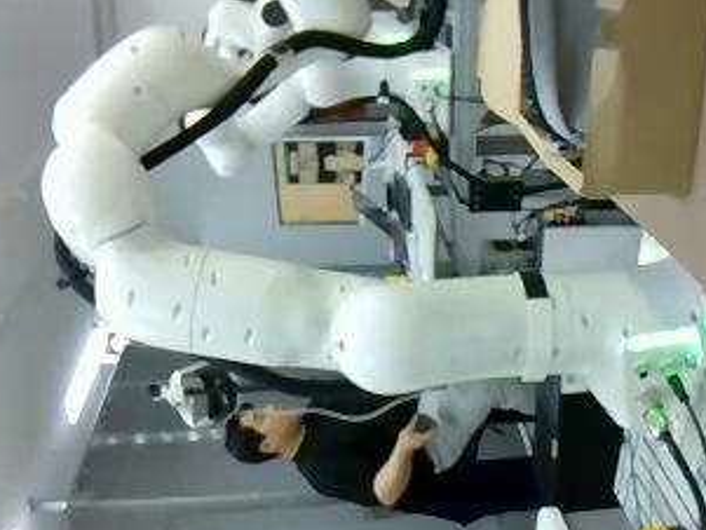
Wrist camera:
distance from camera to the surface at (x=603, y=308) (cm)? roughly 85.8 cm
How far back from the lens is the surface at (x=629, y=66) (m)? roughly 0.542 m
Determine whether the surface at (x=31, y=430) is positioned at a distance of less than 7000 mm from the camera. yes
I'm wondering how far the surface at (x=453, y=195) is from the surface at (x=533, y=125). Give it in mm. roughly 1866 mm
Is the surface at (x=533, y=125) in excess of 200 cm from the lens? no
